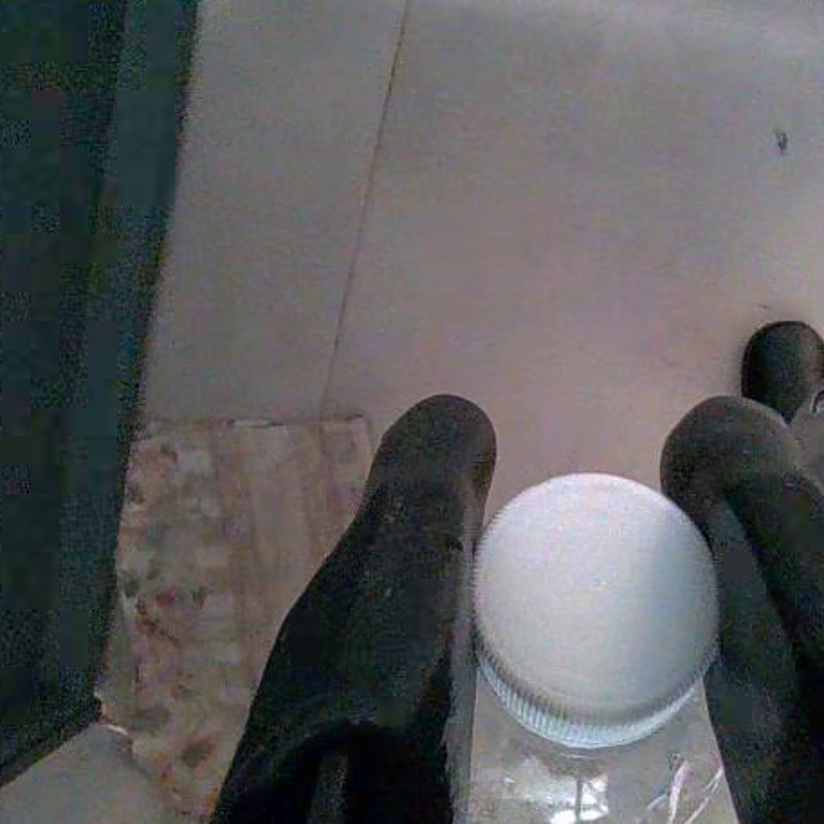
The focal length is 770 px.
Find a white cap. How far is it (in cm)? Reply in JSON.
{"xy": [594, 606], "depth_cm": 7.8}
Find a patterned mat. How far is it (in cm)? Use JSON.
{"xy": [215, 568], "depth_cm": 69.6}
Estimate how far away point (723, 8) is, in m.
0.583
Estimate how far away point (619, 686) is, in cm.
7.3
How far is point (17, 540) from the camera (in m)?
0.654
